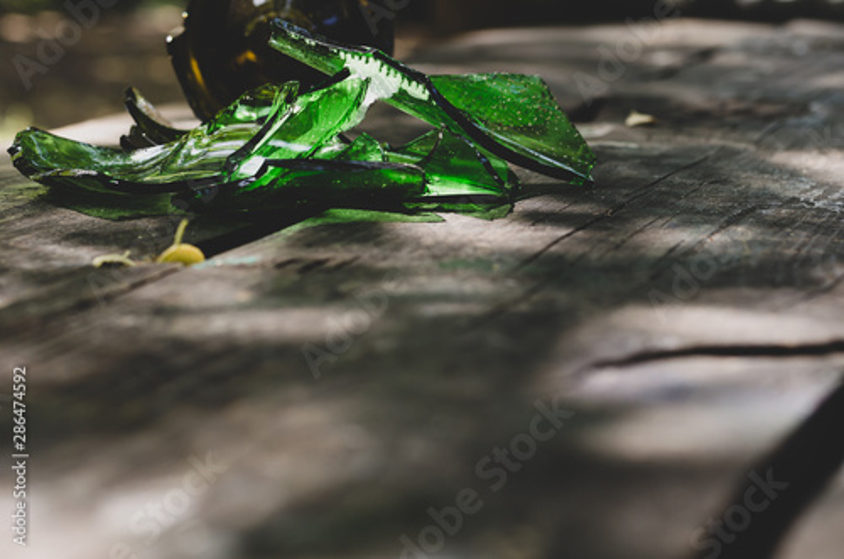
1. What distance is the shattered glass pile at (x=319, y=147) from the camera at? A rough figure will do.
Somewhere near 42 cm.
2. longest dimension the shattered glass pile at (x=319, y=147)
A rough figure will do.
About 18 cm.
